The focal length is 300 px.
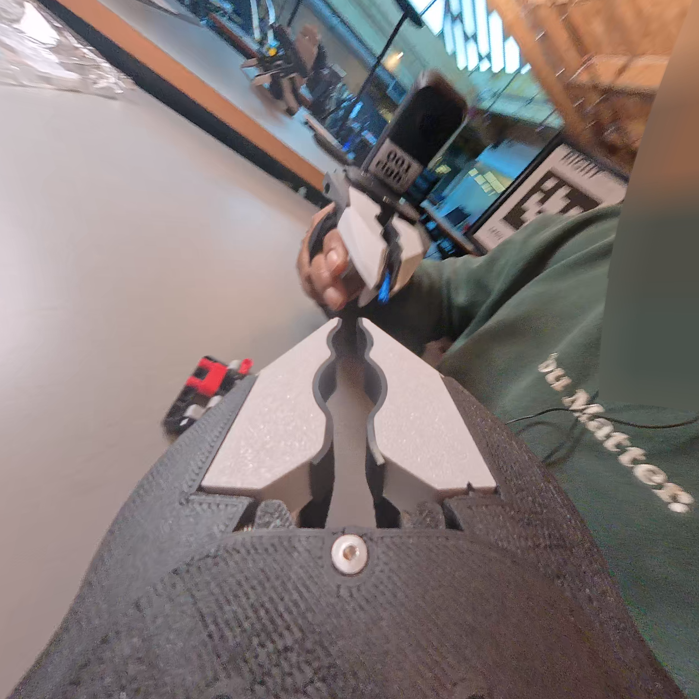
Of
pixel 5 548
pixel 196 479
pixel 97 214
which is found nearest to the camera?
pixel 196 479

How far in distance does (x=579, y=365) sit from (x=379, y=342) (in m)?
0.221

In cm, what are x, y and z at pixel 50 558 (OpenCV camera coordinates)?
(-11.2, 7.8, 11.4)

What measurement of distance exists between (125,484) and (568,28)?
592.2 cm

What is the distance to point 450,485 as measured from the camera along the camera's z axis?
0.212 ft

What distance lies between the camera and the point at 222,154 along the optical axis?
1.689 feet

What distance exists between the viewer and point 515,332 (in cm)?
30.6

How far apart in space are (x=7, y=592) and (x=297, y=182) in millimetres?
684

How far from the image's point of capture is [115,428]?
0.506 ft

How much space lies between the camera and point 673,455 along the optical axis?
186mm

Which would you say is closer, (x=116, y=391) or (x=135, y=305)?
(x=116, y=391)

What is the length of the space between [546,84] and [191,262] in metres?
5.911

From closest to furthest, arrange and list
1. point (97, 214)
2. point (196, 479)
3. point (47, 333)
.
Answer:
point (196, 479) < point (47, 333) < point (97, 214)

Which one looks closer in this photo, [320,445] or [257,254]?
[320,445]

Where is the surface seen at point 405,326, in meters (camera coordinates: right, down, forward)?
(0.081, -0.034, 0.433)

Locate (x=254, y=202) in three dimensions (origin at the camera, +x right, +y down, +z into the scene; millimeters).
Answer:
(-145, -227, 463)

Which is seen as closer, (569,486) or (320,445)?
(320,445)

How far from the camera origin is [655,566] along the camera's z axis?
0.558 feet

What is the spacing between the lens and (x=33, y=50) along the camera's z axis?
0.321m

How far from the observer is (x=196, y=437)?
0.076 metres

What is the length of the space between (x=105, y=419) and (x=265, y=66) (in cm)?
125.2

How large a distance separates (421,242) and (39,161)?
12.37 inches

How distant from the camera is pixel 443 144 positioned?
237 mm
